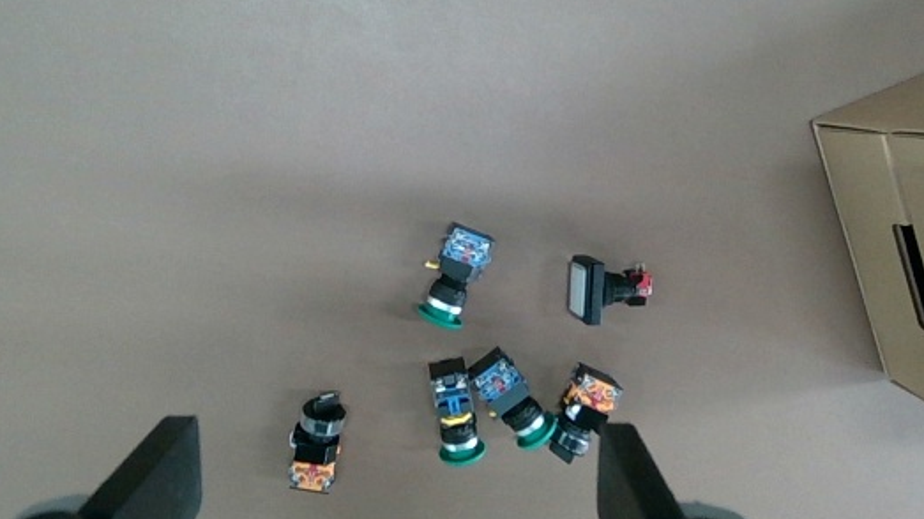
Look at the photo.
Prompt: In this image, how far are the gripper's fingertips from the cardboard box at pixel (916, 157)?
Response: The gap is 433mm.

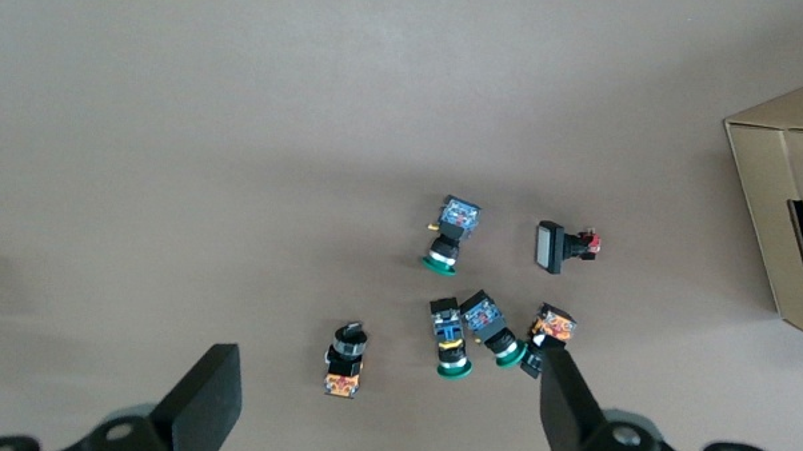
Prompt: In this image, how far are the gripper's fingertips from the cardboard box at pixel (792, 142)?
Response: The gap is 449mm.

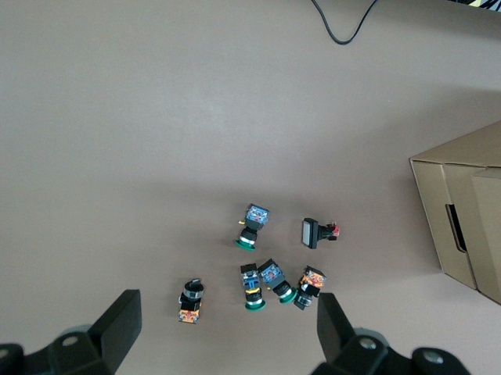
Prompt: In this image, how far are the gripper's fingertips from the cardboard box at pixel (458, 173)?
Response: The gap is 427mm.

